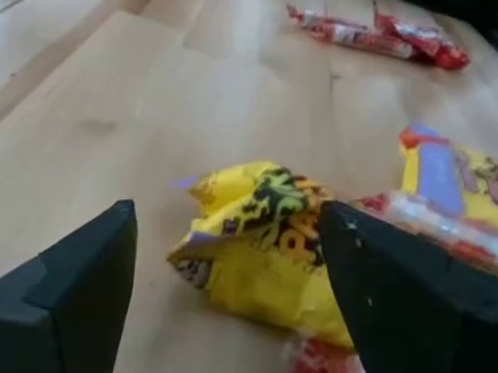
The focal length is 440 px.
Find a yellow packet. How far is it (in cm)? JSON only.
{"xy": [245, 255], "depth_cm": 11.4}
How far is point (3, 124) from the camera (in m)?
0.152
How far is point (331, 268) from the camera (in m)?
0.099
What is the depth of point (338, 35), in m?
0.305
